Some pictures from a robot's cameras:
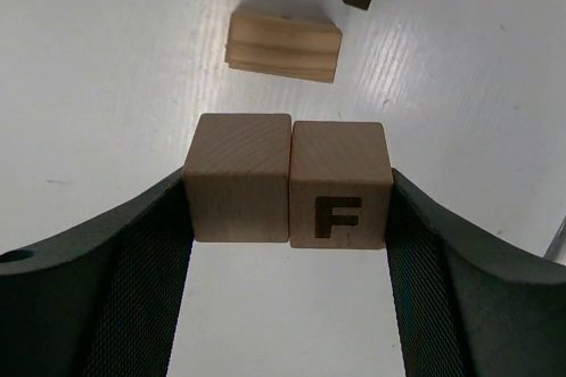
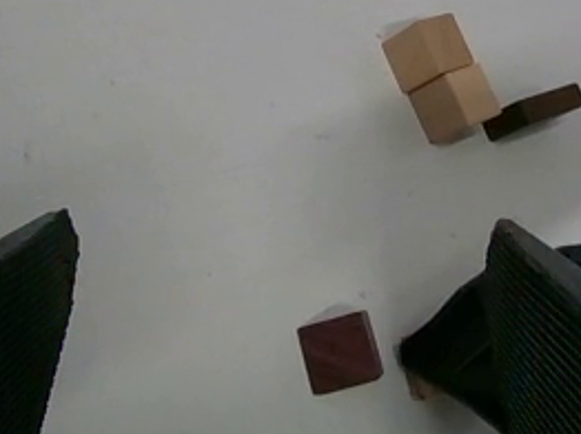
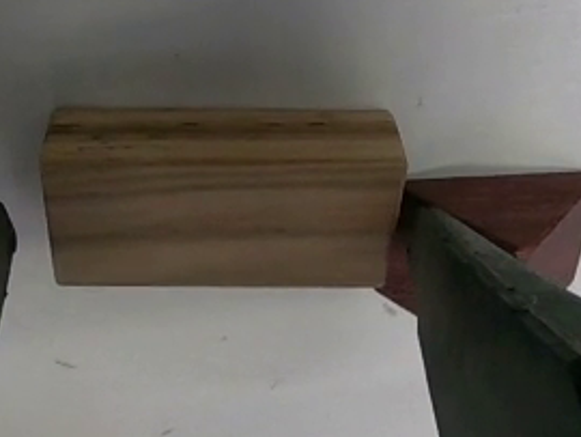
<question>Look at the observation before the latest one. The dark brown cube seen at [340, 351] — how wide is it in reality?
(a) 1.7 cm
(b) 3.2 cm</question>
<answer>b</answer>
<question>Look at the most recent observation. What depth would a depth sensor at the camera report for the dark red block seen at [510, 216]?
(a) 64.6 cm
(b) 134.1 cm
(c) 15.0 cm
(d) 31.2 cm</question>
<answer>c</answer>
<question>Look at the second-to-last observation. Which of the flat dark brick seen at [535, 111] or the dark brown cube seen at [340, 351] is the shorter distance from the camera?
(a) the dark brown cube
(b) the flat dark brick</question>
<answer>a</answer>
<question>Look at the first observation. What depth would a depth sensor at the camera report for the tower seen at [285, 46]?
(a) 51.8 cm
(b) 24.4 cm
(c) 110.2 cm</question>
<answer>b</answer>
